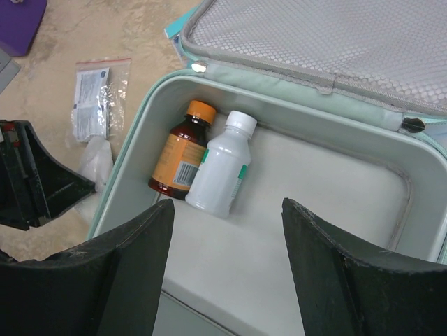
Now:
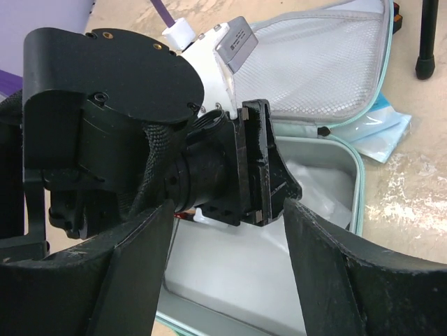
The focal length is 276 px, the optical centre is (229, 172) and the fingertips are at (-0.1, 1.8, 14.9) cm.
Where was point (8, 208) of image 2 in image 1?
out of view
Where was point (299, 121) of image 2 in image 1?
[378, 101]
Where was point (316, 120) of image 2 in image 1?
[407, 105]
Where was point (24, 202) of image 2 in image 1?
out of view
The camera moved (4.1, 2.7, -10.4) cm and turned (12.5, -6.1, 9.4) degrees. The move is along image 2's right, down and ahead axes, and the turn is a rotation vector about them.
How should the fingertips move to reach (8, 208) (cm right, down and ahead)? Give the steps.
Match in image 1: out of view, so can't triangulate
Depth by eye ≈ 13.2 cm
Right of the camera = (x − centre x) × depth ÷ focal length = (8 − 229) × 13.2 ÷ 276 = -10.6 cm
Down from the camera = (y − centre y) × depth ÷ focal length = (208 − 172) × 13.2 ÷ 276 = 1.7 cm
From the fingertips = (right, down, depth) − fingertips = (-10.6, 1.7, 13.2) − (-0.1, 1.8, 14.9) = (-10.5, -0.1, -1.7) cm
Would the fingertips close on that exact spot? no
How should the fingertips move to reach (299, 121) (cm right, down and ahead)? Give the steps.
Match in image 1: (378, 101)
Lens distortion: small
With the camera's turn undone = (378, 101) rotated by (-12.5, 6.1, -9.4) degrees = (402, 134)
Parallax in x = 402 − 299 = 103 px
Pixels from centre = 402 − 229 = 173 px
Depth = (focal length × move right − pixels from centre × move ahead) ÷ parallax = (276 × 4.1 − 173 × (-10.4)) ÷ 103 = (1131.6 − (-1799.2)) ÷ 103 = 2930.8 ÷ 103 = 28.5 cm
Right of the camera = (x − centre x) × depth ÷ focal length = (299 − 229) × 28.5 ÷ 276 = 7.2 cm
Down from the camera = (y − centre y) × depth ÷ focal length = (121 − 172) × 28.5 ÷ 276 = -5.3 cm
From the fingertips = (right, down, depth) − fingertips = (7.2, -5.3, 28.5) − (-0.1, 1.8, 14.9) = (7.3, -7.1, 13.6) cm
Would the fingertips close on that exact spot? no
